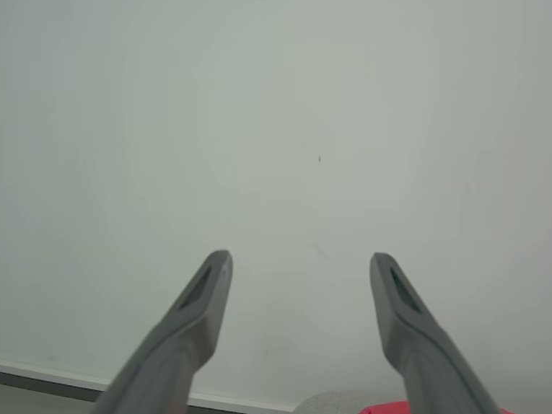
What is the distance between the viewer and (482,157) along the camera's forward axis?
20.82 inches

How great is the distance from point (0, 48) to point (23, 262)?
388 mm

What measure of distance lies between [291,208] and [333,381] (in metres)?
0.37

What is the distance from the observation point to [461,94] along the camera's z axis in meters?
0.51

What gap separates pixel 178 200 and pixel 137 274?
17.9 centimetres

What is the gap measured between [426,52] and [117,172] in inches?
21.15

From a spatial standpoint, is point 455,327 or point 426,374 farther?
point 455,327

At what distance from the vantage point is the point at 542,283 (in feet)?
1.83

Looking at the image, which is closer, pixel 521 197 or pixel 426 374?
pixel 426 374

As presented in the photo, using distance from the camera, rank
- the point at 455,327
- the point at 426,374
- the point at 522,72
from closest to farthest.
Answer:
1. the point at 426,374
2. the point at 522,72
3. the point at 455,327

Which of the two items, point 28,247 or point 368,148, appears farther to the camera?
point 28,247

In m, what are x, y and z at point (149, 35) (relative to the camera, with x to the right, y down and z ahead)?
(-0.193, -0.261, 0.575)

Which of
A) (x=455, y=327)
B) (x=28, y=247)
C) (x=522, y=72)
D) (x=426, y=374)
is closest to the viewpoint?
(x=426, y=374)

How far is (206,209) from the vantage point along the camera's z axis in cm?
63.0

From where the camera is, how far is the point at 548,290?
556 mm

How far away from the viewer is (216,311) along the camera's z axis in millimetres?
89

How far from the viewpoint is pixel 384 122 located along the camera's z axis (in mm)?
544

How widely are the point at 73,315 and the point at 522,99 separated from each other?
90.5 centimetres

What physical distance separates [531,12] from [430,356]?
0.60 m

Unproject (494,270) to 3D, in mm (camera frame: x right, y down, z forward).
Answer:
(378, 110, 568)

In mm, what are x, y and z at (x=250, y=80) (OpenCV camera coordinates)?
(-39, -194, 565)

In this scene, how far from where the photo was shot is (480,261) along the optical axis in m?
0.57

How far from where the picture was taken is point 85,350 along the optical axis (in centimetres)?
75.5
